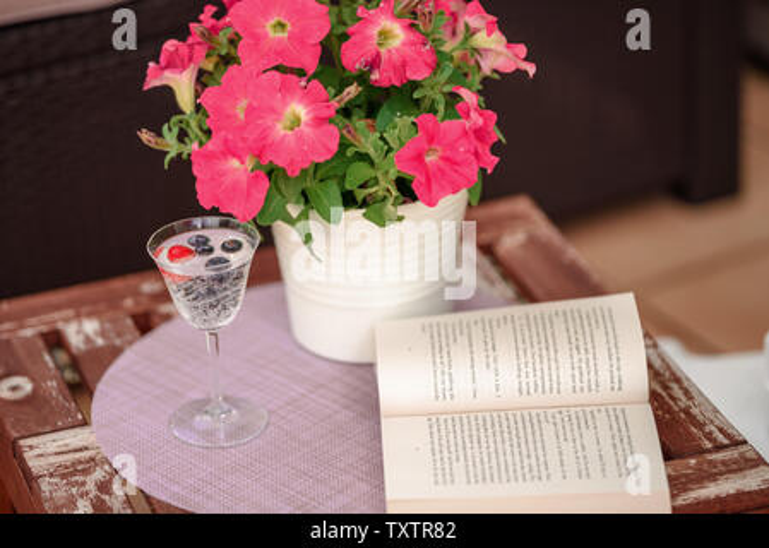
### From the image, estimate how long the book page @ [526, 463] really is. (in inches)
7.7

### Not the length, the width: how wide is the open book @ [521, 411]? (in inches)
7.9

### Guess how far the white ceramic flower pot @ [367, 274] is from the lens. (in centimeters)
130.3

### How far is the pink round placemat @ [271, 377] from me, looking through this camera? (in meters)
1.354

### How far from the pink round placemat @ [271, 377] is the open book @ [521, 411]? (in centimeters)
22.1

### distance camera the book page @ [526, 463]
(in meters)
1.197

